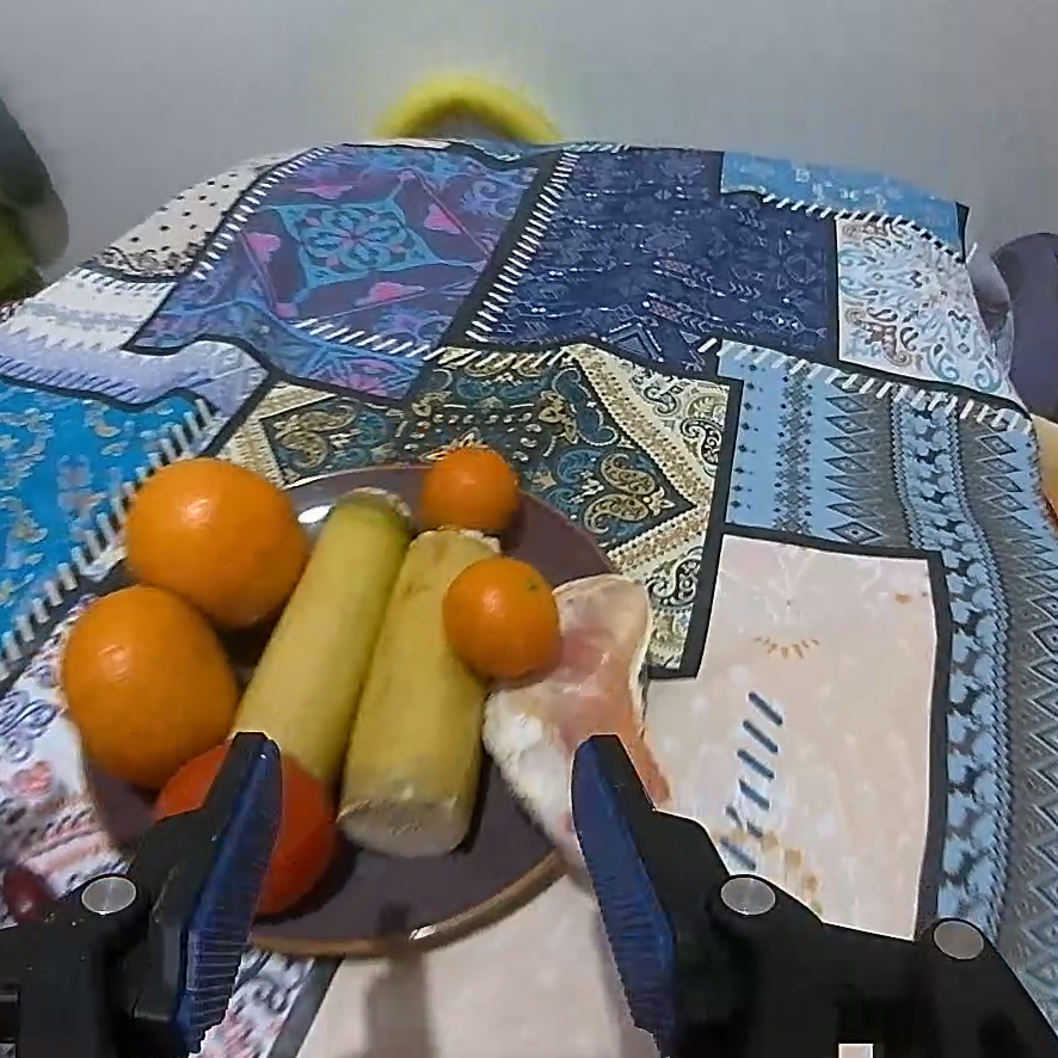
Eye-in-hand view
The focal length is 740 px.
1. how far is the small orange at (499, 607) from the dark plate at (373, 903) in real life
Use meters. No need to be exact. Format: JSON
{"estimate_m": 0.09}
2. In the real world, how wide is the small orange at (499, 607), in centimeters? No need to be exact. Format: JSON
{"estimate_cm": 3}
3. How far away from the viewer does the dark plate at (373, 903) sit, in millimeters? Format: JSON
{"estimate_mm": 192}
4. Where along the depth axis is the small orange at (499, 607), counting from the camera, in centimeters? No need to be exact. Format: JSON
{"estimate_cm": 20}
